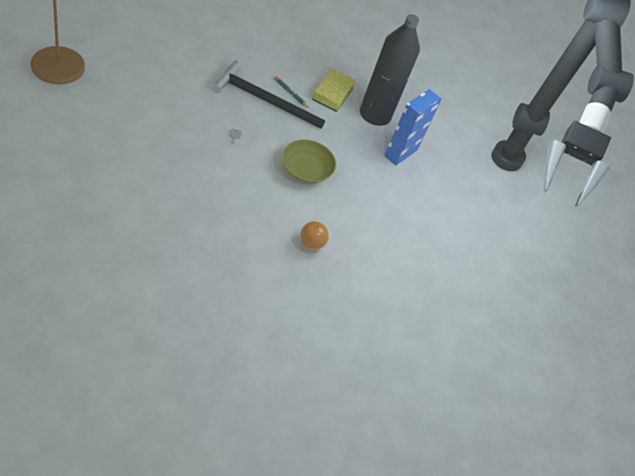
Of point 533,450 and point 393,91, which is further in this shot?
point 393,91

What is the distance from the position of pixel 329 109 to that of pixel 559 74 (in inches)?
22.53

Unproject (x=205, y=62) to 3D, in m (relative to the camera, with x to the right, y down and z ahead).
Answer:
(-0.289, -0.452, 2.049)

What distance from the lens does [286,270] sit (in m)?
1.723

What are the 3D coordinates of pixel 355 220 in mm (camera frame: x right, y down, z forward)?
(87, -41, 1849)

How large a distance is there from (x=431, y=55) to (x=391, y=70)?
41.3 centimetres

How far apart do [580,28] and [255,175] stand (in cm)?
78.4

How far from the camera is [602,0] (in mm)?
1617

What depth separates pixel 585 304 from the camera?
72.97 inches

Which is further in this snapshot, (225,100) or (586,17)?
(225,100)

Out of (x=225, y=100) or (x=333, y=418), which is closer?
(x=333, y=418)

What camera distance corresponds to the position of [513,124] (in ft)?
6.483

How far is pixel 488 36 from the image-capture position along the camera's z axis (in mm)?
2383

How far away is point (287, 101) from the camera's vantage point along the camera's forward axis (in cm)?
199.4

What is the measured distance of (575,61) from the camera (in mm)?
1751

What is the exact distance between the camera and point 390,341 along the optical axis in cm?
167.6

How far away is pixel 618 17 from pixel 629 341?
71.8 cm
